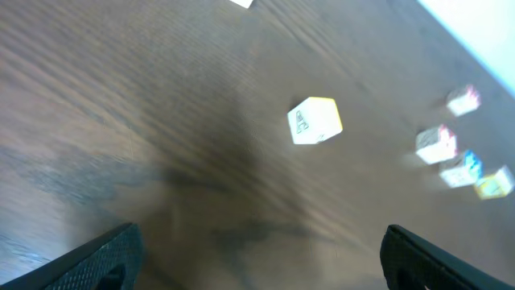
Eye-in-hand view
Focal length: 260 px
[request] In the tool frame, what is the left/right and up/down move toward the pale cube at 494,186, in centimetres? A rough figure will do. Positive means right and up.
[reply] (32, -13)
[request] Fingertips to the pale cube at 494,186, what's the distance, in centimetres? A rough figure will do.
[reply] 41
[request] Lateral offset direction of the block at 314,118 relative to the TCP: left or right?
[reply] right
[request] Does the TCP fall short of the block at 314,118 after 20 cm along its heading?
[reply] nope
